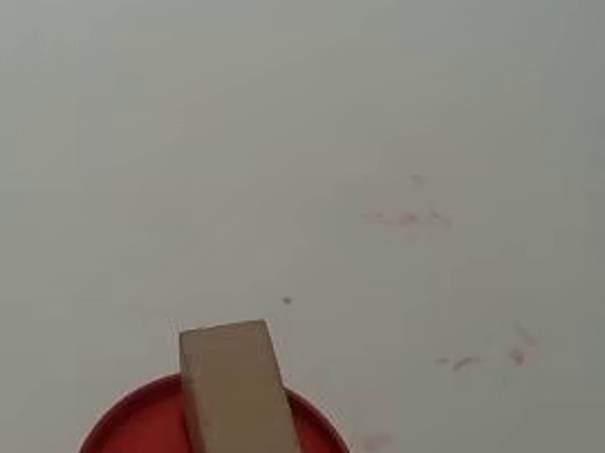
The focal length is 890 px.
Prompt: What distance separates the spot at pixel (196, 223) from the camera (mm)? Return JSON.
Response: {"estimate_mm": 249}

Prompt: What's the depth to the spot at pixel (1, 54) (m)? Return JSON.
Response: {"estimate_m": 0.279}

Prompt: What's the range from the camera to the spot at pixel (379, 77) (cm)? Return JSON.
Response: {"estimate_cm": 30.0}

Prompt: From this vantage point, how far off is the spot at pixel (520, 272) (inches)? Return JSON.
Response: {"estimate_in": 10.1}

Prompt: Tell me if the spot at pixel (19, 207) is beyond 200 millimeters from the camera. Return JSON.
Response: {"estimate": true}

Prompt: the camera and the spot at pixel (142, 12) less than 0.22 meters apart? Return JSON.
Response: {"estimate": false}

